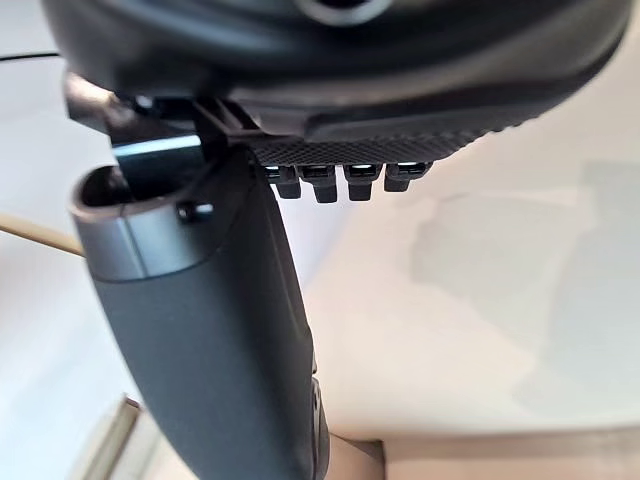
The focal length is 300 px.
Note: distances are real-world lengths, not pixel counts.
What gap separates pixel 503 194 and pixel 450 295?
81 mm

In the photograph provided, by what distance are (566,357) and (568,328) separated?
0.87 inches

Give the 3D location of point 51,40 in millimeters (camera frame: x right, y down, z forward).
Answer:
(-488, -361, 512)

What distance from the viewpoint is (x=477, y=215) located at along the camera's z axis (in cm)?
17.5

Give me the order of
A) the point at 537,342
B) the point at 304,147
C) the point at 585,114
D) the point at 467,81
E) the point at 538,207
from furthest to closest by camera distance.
1. the point at 537,342
2. the point at 538,207
3. the point at 585,114
4. the point at 304,147
5. the point at 467,81

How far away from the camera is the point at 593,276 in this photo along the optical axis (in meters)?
0.153

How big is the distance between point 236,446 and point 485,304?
0.182 meters

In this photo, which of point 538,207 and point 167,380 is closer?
point 167,380

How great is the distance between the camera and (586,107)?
128 millimetres

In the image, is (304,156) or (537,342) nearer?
(304,156)

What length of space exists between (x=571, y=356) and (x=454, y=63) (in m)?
0.208

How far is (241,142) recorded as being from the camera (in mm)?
62

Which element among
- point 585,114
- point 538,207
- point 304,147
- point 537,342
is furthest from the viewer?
point 537,342

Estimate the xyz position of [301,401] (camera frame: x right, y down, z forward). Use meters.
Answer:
(-0.006, 0.035, 0.068)

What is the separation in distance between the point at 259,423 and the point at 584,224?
6.62 inches

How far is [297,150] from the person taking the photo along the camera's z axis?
7.1 centimetres

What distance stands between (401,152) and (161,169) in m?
0.051

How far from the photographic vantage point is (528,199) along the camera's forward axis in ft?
0.510

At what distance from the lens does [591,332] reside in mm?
166

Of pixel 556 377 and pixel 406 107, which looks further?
pixel 556 377

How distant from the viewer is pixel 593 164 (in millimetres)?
134

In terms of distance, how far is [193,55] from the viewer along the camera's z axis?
40 millimetres

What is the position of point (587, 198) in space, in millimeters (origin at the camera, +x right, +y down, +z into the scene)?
(121, -22, 140)
